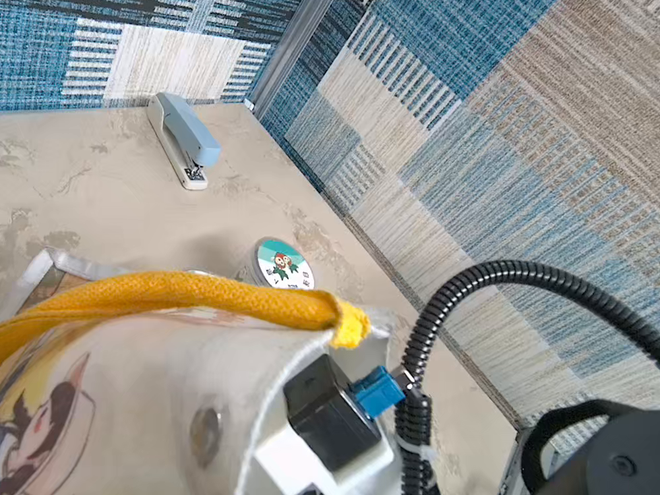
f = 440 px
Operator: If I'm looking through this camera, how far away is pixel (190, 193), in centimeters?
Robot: From where the picture was taken, pixel (190, 193) is about 59.2 centimeters away.
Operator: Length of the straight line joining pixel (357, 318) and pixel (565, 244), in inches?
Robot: Between pixel (357, 318) and pixel (565, 244), the distance is 24.6 inches.
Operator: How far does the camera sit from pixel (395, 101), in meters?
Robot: Relative to the camera, pixel (395, 101) sits at a depth of 0.764 meters.
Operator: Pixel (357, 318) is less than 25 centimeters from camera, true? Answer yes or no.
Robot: yes
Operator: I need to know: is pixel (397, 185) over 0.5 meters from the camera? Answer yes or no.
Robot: yes
